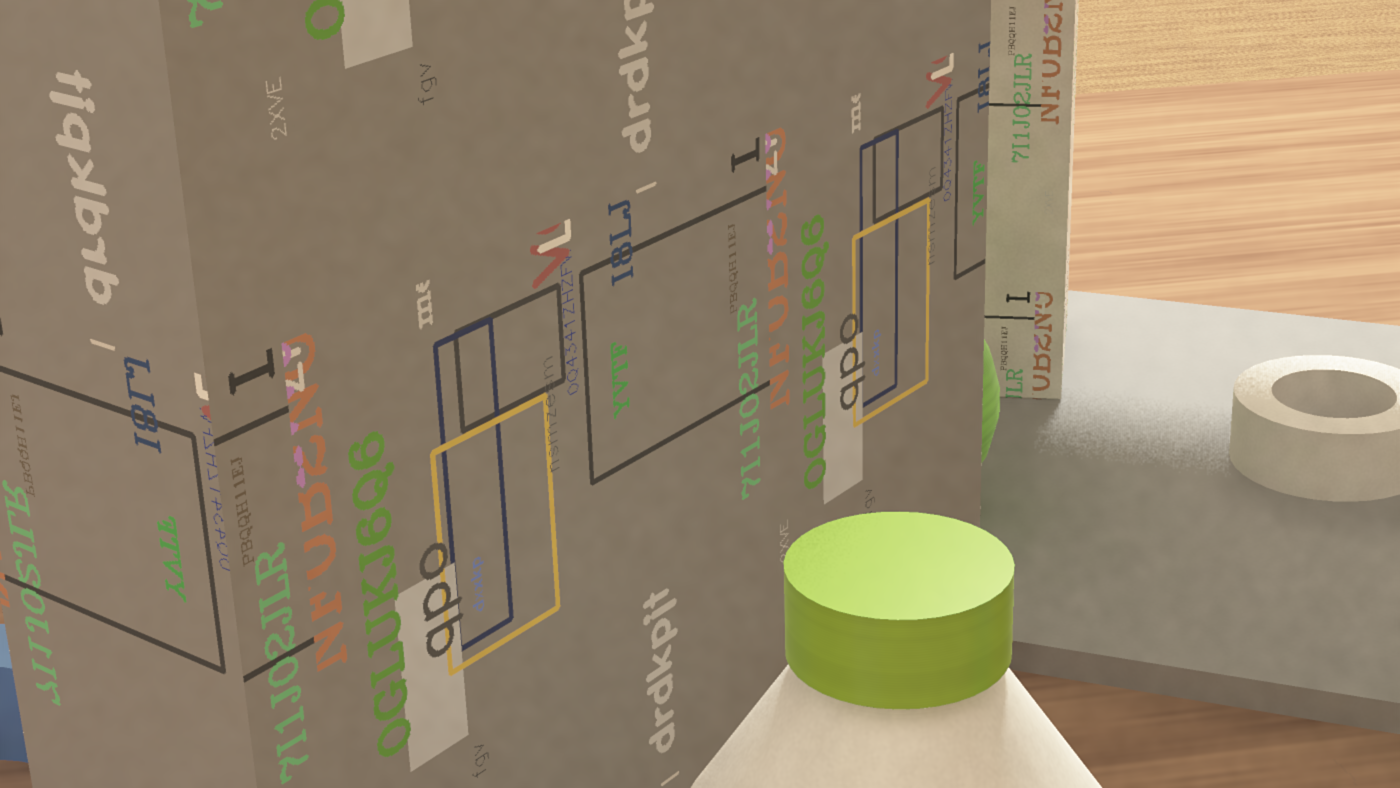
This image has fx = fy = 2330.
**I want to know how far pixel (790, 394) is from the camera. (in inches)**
16.6 inches or so.

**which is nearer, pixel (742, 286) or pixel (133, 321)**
Pixel (133, 321), by the look of it.

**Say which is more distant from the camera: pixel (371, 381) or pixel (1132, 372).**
I'd go with pixel (1132, 372).

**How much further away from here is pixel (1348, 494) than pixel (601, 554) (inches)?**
by 8.2 inches

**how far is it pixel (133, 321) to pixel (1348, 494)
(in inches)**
Straight line: 14.7 inches.

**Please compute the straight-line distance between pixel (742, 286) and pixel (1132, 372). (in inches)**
Approximately 11.7 inches.

